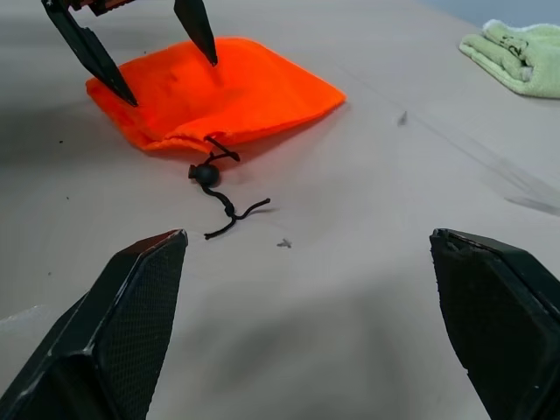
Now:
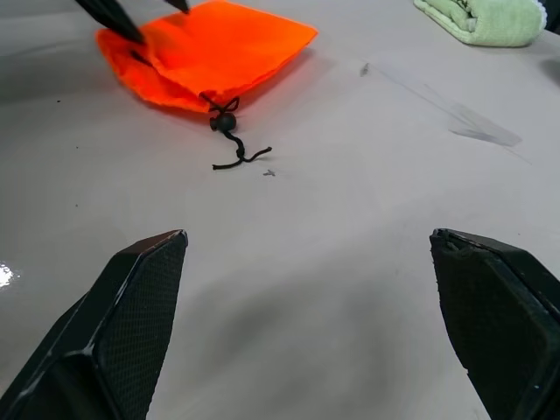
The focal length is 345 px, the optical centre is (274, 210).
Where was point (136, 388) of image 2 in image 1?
on the gripper
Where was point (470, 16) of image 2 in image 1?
[524, 64]
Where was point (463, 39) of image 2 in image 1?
[515, 89]
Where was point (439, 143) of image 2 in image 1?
[490, 214]
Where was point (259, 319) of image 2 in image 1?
out of view
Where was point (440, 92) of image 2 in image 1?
[490, 150]
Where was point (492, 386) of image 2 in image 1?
on the gripper
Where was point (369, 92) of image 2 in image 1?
[406, 146]
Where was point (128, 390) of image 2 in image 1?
on the gripper
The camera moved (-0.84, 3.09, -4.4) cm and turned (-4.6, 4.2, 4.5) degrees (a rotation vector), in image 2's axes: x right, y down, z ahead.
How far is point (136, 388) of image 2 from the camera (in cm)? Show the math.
Same point in image 1: it moves with the camera, so can't triangulate
Estimated depth ≈ 6.6 cm
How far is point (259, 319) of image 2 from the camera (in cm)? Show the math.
Same point in image 1: out of view, so can't triangulate
Estimated depth ≈ 16.3 cm
